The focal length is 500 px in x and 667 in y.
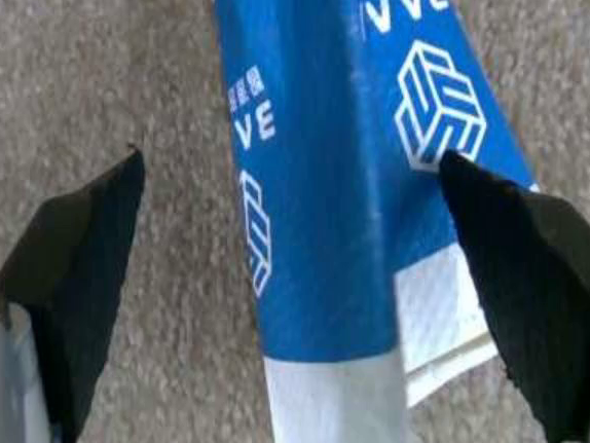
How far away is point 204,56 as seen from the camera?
0.468 ft

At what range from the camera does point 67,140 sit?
5.45 inches

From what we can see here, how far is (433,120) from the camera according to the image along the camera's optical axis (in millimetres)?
135

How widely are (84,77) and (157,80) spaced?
21 mm

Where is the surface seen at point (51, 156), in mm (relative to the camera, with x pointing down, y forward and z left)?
(-14, 138, 70)

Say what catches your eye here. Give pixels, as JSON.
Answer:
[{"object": "blue-and-white paper scrap", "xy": [334, 127]}]

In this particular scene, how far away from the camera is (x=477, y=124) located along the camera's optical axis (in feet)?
0.46

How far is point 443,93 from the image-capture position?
136mm

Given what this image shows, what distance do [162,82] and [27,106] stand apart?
4.0cm

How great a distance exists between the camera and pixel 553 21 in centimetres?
15.1

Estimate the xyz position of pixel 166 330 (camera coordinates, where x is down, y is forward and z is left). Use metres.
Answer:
(0.023, 0.142, 0.037)

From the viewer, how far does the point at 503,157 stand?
0.456 ft

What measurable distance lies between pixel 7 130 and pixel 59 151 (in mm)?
16

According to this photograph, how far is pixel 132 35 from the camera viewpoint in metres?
0.14
